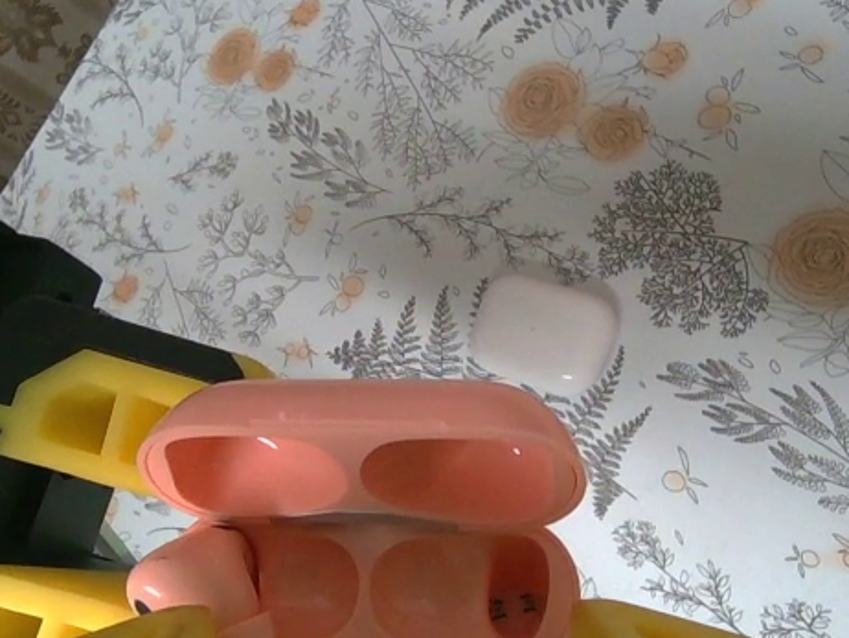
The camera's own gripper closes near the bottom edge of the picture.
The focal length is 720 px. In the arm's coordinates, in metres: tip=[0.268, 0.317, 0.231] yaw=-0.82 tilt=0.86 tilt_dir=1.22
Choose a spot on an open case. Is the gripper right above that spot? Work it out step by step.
Open case: pixel (379, 546)
Going straight down, the gripper lands at: (422, 631)
Offset right in the picture ~ -0.005 m
Offset up in the picture ~ 0.013 m
Picture right, in the arm's axes = (cos(yaw), sin(yaw)) = (cos(-0.82), sin(-0.82)) = (0.682, -0.731)
Picture up, in the arm's axes = (-sin(yaw), cos(yaw)) = (0.731, 0.682)
Move = offset right * picture right + offset up * picture up = -0.005 * (0.682, -0.731) + 0.013 * (0.731, 0.682) = (0.006, 0.013) m
New position = tip + move = (0.268, 0.317) + (0.006, 0.013) = (0.274, 0.330) m
Distance to move = sqrt(0.006**2 + 0.013**2) = 0.014 m
Lined up (within 0.02 m)? 0.014 < 0.02, so yes
